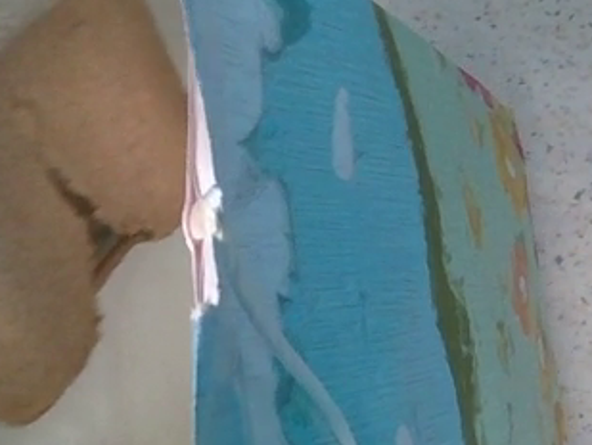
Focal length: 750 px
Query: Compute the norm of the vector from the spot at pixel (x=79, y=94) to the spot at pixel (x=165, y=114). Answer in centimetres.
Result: Roughly 1.7 centimetres
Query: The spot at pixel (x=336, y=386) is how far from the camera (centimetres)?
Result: Roughly 12.5 centimetres
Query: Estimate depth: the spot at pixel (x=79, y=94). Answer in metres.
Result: Roughly 0.109 metres
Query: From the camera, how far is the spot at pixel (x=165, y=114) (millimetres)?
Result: Roughly 122 millimetres
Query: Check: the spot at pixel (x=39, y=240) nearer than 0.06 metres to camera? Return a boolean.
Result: False
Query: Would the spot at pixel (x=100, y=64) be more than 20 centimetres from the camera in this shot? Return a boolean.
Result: False
